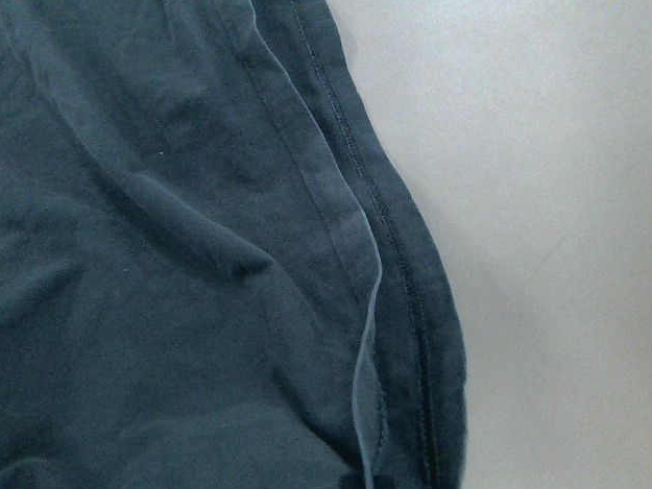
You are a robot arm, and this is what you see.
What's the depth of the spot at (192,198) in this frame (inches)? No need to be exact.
10 inches from the camera.
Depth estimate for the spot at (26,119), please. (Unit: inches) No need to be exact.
It's about 12 inches away.
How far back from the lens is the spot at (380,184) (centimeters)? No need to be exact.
25 centimeters, roughly.
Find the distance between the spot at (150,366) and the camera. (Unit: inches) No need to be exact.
Looks like 10 inches.
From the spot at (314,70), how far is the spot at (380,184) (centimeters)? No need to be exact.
Approximately 8 centimeters.
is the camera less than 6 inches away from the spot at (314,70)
No.
